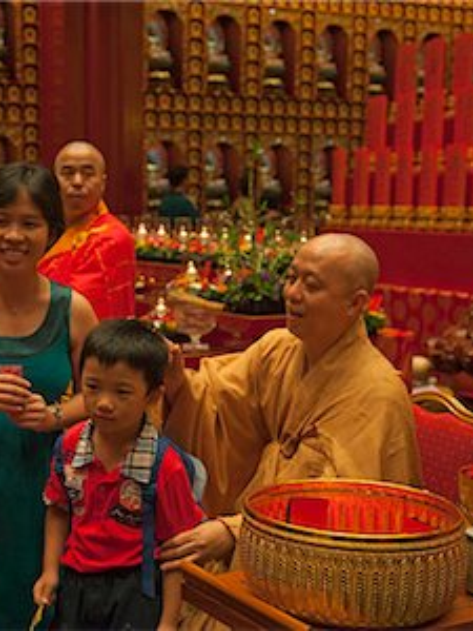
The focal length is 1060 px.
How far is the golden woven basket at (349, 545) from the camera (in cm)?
138.1
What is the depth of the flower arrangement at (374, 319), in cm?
434.8
